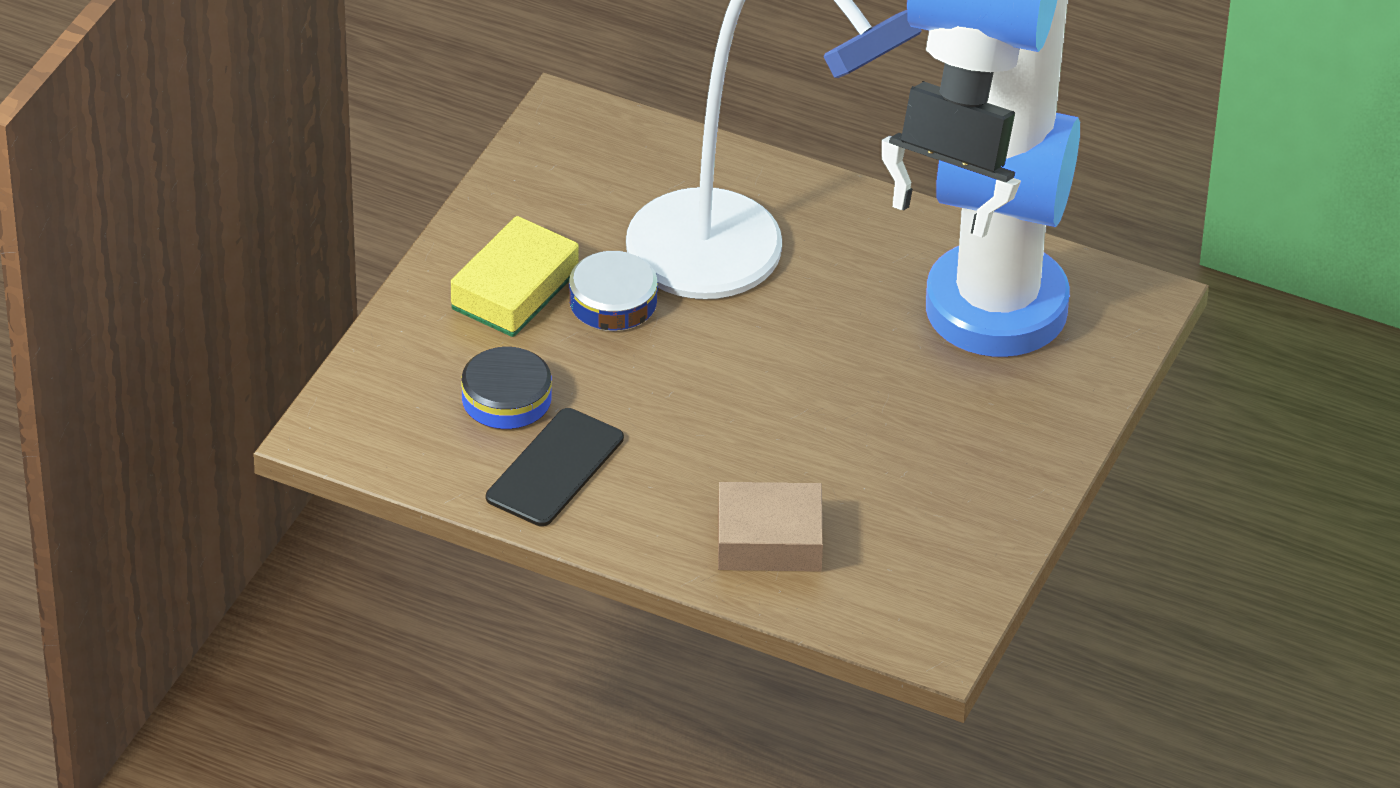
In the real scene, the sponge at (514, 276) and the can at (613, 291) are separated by 0.3 feet, point to point.
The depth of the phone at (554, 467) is 15.5 feet.
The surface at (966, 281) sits 15.9 feet from the camera.
